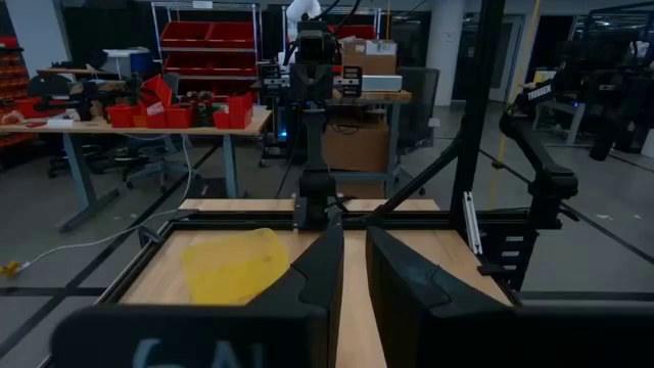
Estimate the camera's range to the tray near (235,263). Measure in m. 0.67
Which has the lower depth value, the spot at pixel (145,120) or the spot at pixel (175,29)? spot at pixel (145,120)
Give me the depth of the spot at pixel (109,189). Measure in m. 3.00
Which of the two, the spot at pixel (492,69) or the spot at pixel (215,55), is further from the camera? spot at pixel (215,55)
